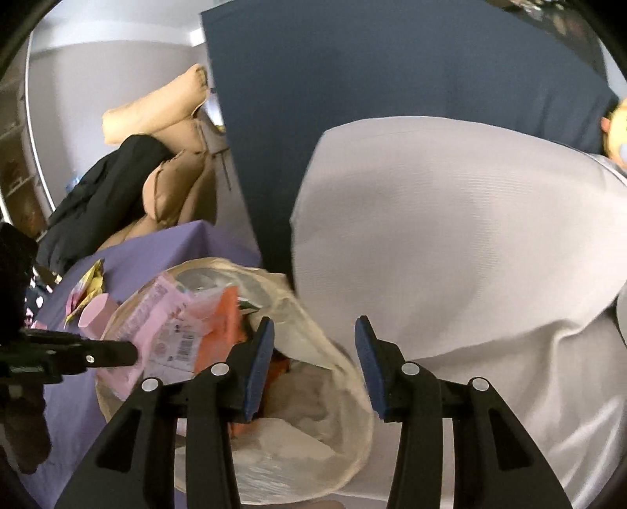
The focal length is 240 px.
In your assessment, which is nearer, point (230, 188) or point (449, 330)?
point (449, 330)

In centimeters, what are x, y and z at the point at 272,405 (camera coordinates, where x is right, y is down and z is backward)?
(-3.2, 11.2, -16.6)

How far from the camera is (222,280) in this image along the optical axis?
284 millimetres

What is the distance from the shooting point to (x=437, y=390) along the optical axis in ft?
0.201

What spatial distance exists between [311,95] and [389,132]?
0.672ft

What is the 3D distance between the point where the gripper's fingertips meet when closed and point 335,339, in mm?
74

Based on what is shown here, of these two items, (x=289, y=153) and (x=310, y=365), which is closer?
(x=310, y=365)

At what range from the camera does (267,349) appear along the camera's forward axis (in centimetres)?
9.7

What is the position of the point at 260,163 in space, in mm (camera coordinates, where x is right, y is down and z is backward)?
(-90, -171, -382)

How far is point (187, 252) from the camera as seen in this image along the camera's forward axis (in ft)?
1.163

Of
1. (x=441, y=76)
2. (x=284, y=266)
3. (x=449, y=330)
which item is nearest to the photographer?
(x=449, y=330)

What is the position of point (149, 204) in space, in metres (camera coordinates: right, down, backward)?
(-0.425, -0.153, -0.510)

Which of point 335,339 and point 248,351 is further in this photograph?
point 335,339

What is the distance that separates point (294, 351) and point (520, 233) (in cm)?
20.2

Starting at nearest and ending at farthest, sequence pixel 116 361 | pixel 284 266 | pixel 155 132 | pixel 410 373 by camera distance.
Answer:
pixel 410 373 < pixel 116 361 < pixel 284 266 < pixel 155 132

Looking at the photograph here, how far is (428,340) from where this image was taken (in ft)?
0.605

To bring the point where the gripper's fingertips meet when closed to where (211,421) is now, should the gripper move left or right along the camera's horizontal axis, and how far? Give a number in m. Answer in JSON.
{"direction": "left", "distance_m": 0.029}

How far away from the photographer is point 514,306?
0.159 m

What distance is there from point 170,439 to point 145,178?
0.860 meters

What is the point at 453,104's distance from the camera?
0.280 m

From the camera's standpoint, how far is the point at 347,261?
0.155 meters

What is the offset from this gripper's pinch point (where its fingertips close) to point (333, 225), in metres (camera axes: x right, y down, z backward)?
(0.011, -0.061, -0.022)

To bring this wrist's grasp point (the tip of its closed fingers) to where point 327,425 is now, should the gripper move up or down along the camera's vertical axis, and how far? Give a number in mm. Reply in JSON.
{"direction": "down", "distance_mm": 87}

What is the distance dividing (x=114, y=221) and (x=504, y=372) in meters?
0.963

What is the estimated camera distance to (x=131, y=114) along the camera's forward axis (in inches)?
29.75

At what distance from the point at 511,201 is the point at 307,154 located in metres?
0.319

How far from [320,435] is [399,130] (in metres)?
0.248
